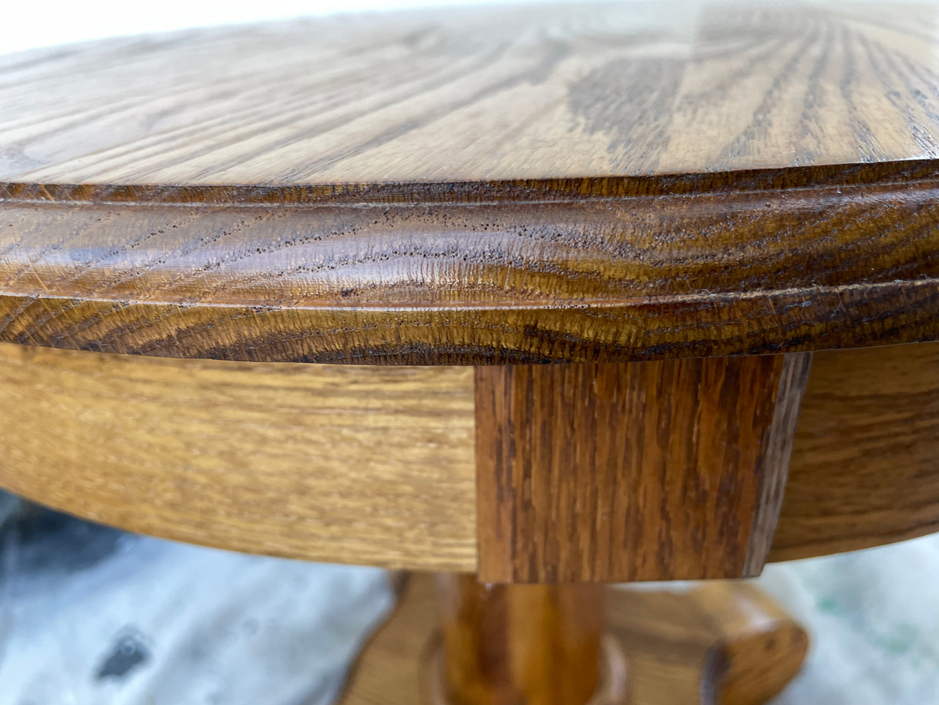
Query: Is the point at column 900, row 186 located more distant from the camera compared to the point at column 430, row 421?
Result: No
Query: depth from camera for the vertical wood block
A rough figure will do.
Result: About 289 mm
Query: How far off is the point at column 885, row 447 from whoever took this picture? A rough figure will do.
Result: About 302 mm
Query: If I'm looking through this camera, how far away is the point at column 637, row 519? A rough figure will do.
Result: About 298 mm
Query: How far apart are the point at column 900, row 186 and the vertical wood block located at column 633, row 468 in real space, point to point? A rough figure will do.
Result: About 102 mm
